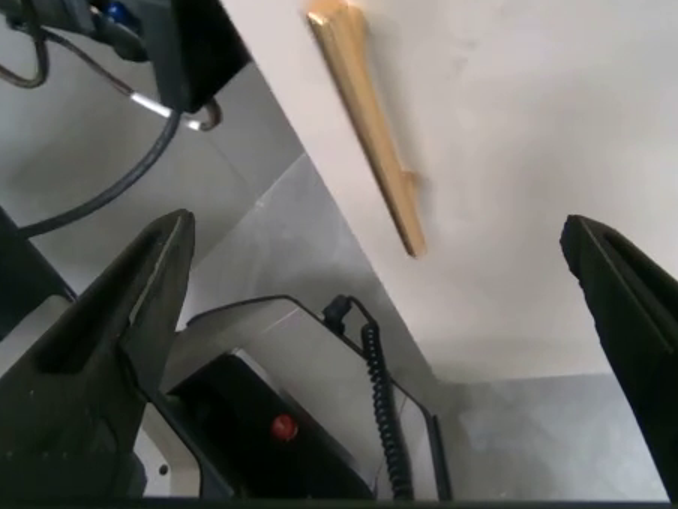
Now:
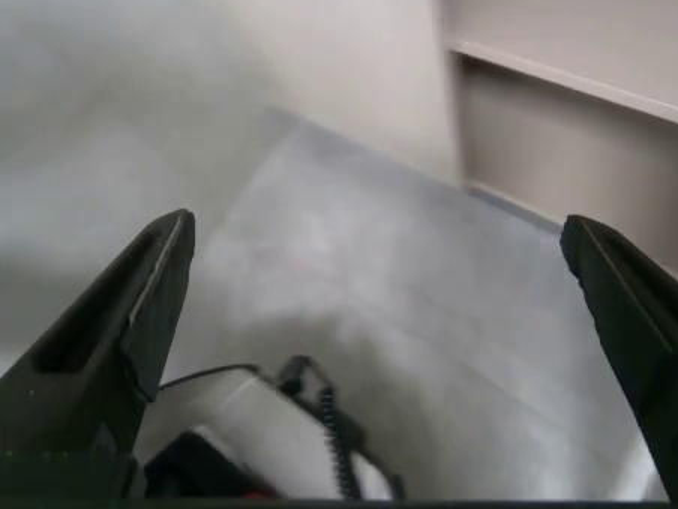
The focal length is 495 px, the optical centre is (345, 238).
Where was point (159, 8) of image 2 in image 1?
out of view
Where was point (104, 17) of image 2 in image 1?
out of view
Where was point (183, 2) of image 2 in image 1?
out of view
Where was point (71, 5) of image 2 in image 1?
out of view
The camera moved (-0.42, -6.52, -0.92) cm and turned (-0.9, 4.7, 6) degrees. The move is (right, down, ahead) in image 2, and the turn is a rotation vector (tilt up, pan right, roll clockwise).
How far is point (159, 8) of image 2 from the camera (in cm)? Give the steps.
Same point in image 1: out of view, so can't triangulate
Estimated depth ≈ 71.2 cm
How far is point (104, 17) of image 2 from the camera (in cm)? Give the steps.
Same point in image 1: out of view, so can't triangulate
Estimated depth ≈ 65.6 cm
